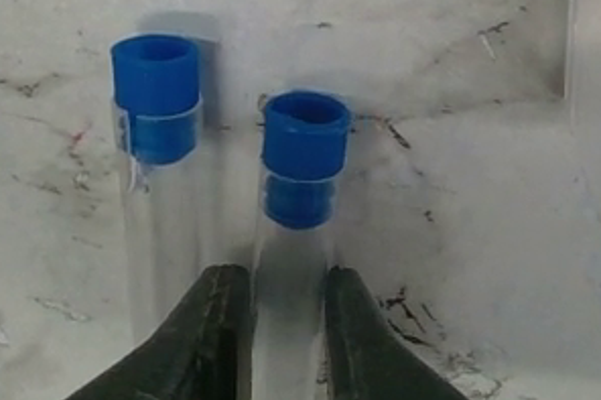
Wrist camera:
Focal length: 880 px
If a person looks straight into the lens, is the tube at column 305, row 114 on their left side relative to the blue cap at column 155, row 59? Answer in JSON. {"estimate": "yes"}
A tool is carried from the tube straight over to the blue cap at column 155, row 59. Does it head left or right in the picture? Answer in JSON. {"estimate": "left"}
